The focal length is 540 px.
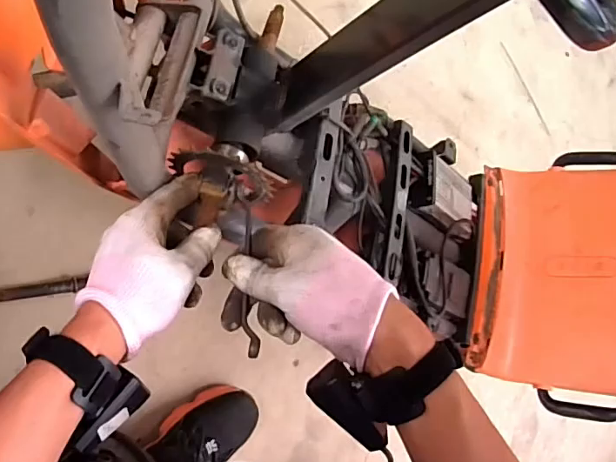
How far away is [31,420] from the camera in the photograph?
255 mm

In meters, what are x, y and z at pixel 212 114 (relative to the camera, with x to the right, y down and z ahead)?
(-0.077, -0.098, 0.438)

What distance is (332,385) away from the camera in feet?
1.16

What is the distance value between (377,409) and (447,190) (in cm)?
34.0

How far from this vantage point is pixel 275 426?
740 millimetres

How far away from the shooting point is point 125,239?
334mm

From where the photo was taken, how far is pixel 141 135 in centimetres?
32.8

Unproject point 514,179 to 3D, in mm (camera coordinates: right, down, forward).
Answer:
(283, -72, 689)

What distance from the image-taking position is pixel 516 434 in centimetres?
109.0

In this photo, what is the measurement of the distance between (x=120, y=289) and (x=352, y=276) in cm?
14.4

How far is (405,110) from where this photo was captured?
869mm

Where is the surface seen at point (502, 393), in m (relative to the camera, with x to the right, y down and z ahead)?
(0.439, 0.327, 1.082)

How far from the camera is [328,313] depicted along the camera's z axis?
32.0 centimetres

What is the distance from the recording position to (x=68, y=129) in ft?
1.19
